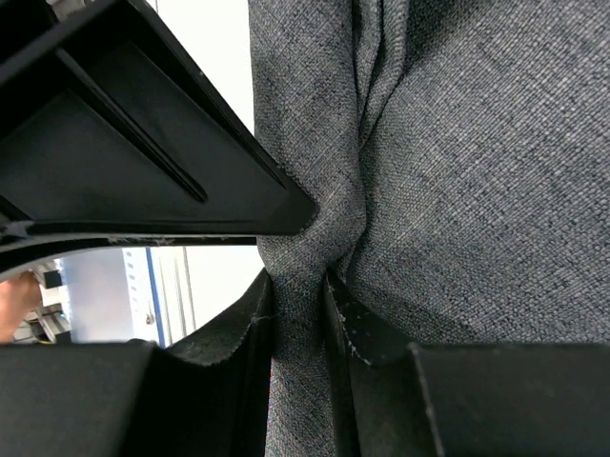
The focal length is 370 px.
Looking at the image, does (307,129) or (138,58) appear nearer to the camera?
(138,58)

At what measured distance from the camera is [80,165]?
3.83 inches

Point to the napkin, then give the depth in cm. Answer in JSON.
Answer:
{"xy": [477, 143], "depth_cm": 10.3}

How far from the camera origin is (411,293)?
0.124 meters

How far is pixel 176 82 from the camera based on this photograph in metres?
0.107

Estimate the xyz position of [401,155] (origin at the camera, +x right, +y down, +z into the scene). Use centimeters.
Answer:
(3.3, -2.5, 12.4)

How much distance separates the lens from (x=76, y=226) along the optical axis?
94 millimetres

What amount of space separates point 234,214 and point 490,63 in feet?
0.270

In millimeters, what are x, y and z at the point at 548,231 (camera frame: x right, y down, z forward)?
(61, 1, 92)

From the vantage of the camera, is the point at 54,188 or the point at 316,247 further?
the point at 316,247

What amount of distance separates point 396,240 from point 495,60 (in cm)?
5.9

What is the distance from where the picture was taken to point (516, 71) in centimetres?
9.3

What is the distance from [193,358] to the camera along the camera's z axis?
7.1 cm

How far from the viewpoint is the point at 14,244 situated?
92mm

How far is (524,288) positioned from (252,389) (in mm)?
76

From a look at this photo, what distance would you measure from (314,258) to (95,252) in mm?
398

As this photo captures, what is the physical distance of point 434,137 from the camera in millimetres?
115

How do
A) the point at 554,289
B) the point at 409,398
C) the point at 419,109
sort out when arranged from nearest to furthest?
1. the point at 409,398
2. the point at 554,289
3. the point at 419,109
